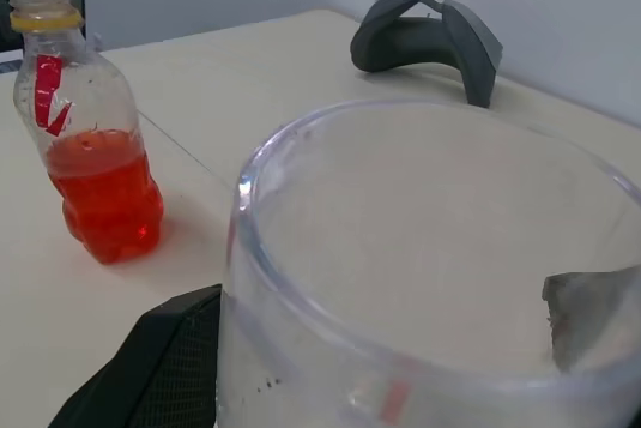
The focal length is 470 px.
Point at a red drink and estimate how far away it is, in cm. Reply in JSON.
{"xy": [97, 168], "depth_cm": 25.8}
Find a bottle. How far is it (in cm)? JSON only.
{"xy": [73, 100], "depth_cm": 23.6}
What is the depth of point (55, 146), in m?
0.24
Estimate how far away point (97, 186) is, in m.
0.26
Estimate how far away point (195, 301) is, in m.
0.08
